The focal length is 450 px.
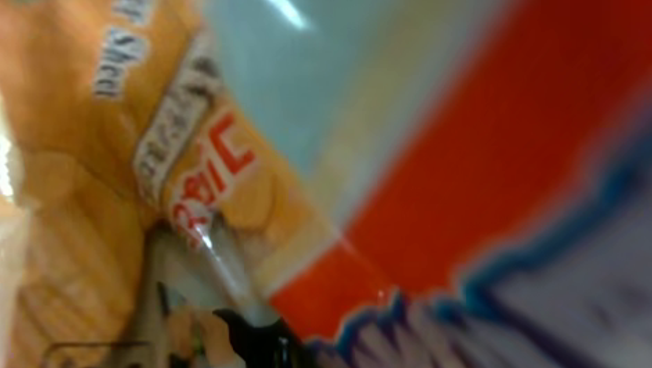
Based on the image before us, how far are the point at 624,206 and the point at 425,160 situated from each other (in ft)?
0.099

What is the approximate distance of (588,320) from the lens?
8.5 centimetres

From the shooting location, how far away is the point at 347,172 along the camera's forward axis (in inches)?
3.07

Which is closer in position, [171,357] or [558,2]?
[558,2]

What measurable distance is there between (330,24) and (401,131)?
20 millimetres

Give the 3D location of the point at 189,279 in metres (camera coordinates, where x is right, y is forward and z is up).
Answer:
(-0.030, 0.094, -0.021)

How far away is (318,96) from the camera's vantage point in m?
0.070

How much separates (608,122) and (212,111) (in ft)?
0.191

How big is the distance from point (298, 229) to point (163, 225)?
2.9cm

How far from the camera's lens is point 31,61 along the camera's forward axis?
6.8 centimetres

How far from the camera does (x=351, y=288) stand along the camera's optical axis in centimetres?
9.2

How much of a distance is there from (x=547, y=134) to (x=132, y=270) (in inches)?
3.15

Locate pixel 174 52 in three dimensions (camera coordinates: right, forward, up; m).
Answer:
(-0.024, 0.068, 0.020)

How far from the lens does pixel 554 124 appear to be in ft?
0.218

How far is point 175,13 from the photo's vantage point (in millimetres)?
64

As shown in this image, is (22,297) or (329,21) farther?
(22,297)

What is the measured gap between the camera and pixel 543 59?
61 millimetres

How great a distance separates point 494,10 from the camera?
58mm

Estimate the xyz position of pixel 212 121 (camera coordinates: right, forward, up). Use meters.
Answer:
(-0.019, 0.075, 0.011)
